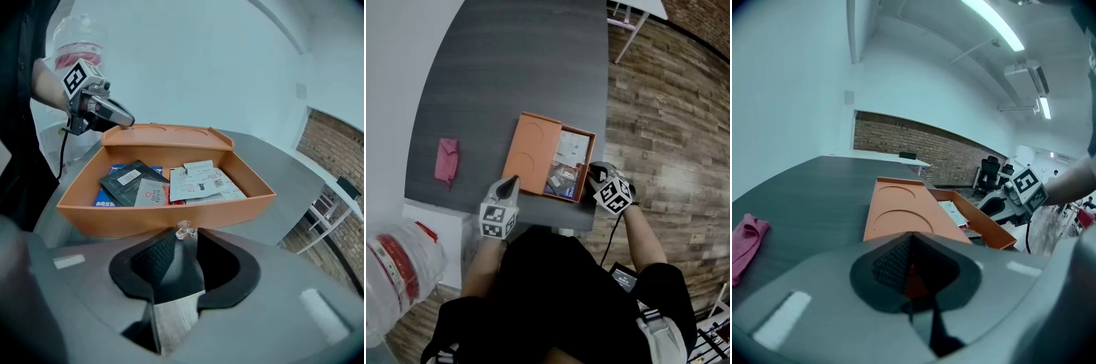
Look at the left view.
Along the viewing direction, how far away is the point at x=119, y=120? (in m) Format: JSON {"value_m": 0.201}
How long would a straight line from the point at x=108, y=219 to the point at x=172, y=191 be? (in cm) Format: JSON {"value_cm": 9.1}
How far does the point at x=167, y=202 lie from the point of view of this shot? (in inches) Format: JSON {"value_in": 5.9}
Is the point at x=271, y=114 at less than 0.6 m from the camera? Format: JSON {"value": false}
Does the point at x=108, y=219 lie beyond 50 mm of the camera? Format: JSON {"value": true}
